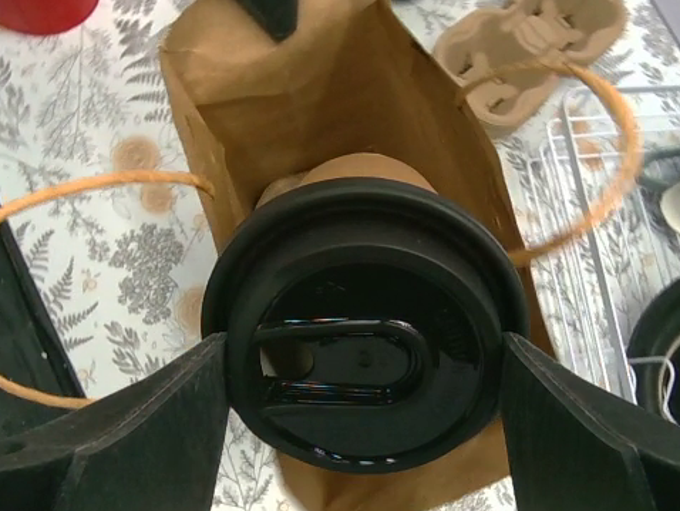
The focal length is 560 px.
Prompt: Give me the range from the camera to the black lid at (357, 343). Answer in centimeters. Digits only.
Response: 13.6

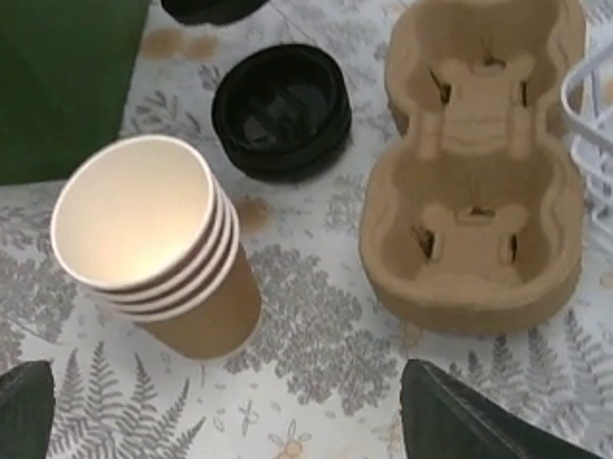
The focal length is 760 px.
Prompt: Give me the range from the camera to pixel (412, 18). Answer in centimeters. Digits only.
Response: 46.8

